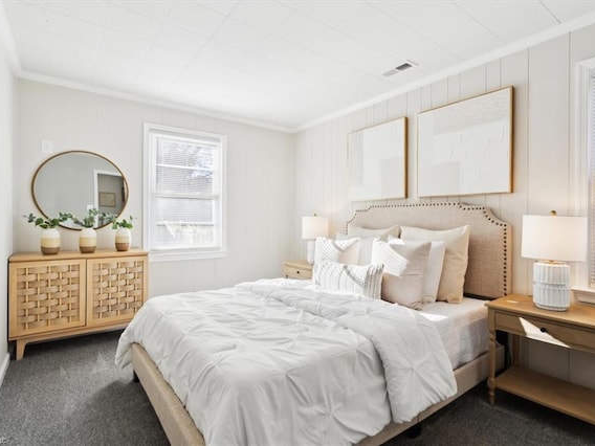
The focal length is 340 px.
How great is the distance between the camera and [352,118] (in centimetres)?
395

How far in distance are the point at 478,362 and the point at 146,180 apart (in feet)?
11.9

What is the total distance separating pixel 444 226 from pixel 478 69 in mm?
1334

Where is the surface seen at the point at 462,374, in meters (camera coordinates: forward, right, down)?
(2.10, 1.05, 0.96)

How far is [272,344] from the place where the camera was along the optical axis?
62.9 inches

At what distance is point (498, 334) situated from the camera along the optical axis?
2523 mm

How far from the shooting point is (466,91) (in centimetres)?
283

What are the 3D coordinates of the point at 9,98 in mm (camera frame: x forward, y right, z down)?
(2869, -2400, -1038)

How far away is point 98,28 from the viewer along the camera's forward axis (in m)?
2.45

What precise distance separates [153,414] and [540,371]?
104 inches

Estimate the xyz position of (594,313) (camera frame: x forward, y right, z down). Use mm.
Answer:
(1973, 1790, 546)

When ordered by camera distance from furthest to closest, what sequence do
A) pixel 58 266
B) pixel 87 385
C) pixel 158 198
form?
pixel 158 198 > pixel 58 266 > pixel 87 385

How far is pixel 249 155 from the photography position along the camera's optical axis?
4.59 m

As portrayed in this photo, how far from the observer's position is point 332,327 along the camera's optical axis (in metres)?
1.80

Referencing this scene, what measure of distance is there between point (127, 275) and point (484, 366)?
10.4 ft

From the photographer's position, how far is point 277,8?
2.17 meters

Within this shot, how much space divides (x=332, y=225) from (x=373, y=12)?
2.50 meters

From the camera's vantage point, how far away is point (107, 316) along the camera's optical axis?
3.22 meters

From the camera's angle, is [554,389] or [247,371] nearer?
[247,371]

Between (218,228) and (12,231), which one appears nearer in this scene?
(12,231)

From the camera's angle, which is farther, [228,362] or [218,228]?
[218,228]

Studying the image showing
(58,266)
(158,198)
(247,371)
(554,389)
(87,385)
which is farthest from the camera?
(158,198)

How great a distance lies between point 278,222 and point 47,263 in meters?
2.71
